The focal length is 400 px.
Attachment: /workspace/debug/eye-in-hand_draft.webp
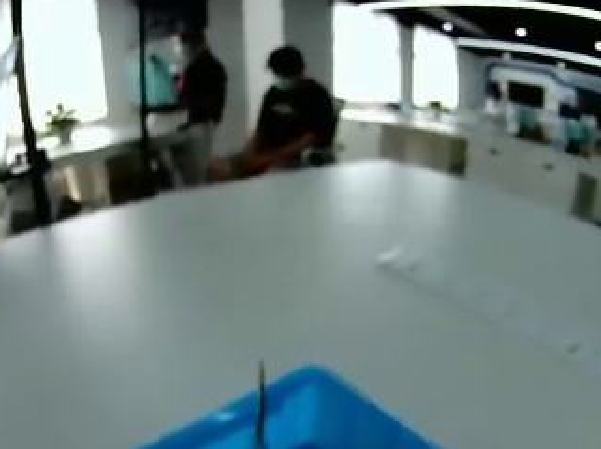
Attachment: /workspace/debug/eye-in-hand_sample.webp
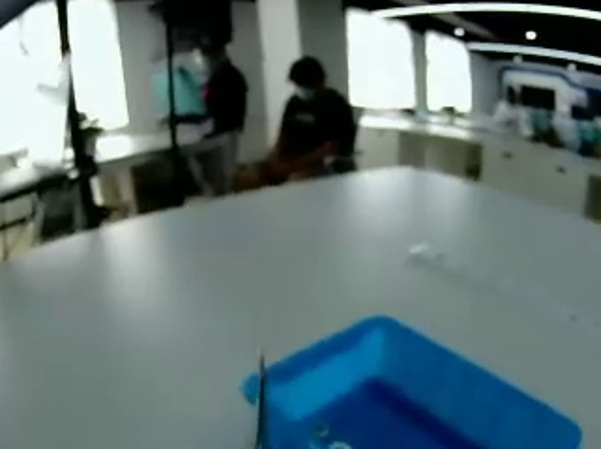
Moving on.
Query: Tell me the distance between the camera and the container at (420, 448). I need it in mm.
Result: 220 mm
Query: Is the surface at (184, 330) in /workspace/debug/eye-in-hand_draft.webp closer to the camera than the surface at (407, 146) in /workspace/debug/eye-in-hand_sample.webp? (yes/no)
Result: yes
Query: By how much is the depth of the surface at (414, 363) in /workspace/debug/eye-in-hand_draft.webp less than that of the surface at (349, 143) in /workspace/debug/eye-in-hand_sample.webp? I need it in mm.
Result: 2092 mm
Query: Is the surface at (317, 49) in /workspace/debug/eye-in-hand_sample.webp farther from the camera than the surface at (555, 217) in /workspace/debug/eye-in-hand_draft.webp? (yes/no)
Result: yes
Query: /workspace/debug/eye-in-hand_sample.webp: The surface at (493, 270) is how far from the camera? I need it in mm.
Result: 488 mm
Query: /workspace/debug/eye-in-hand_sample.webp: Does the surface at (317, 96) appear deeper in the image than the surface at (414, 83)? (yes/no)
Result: no
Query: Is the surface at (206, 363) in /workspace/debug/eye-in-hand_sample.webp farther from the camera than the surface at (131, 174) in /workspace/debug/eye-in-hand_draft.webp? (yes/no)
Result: no
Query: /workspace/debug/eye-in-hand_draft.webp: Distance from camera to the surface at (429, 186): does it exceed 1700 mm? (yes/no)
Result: no
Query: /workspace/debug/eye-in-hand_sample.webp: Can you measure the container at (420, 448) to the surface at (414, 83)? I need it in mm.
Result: 6164 mm
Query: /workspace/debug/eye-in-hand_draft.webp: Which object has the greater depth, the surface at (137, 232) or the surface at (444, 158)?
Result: the surface at (444, 158)
